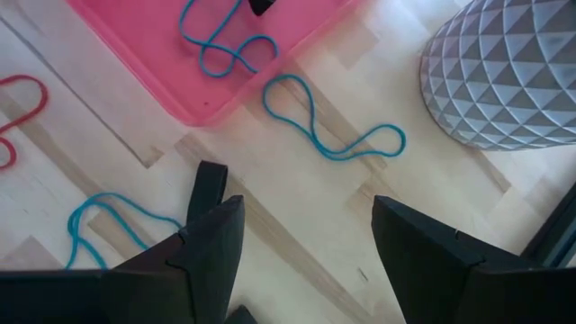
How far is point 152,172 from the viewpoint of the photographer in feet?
0.737

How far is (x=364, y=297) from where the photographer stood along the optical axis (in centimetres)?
24.1

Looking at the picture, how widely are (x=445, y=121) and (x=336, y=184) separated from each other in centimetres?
10.8

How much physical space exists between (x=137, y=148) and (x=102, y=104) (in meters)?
0.043

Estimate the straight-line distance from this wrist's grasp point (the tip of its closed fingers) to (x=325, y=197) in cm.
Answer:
13.7

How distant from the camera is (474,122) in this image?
221 mm

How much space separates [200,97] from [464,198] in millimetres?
247

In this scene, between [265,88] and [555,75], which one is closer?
[555,75]

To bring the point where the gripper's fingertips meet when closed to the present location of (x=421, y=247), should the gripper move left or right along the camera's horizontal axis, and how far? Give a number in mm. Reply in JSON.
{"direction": "right", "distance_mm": 24}

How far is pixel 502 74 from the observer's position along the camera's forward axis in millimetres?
182

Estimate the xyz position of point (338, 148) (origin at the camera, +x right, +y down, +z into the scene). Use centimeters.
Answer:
(4.4, -1.1, 24.9)

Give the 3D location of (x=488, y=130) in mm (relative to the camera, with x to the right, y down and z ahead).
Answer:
(152, -23, 218)

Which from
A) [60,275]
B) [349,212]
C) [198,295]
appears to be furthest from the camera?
[349,212]

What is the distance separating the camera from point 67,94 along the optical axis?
220 mm

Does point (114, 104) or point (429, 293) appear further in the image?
point (114, 104)

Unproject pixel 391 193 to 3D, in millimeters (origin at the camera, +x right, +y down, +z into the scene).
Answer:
(91, 28, 252)

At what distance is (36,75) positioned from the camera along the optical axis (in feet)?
0.714

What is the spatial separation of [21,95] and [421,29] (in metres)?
0.336

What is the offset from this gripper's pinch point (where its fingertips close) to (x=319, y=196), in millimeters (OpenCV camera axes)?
(17, 10, 134)

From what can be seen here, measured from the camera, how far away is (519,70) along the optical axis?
0.171 metres

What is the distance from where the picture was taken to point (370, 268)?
0.244m

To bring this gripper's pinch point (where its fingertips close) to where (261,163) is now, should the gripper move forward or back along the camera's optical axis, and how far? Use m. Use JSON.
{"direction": "forward", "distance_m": 0.129}

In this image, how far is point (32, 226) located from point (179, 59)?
0.535ft

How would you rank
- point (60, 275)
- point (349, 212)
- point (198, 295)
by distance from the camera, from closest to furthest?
point (60, 275)
point (198, 295)
point (349, 212)

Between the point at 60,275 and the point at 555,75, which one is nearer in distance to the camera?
the point at 60,275

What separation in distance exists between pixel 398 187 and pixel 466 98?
8.7 cm

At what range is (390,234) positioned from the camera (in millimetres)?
91
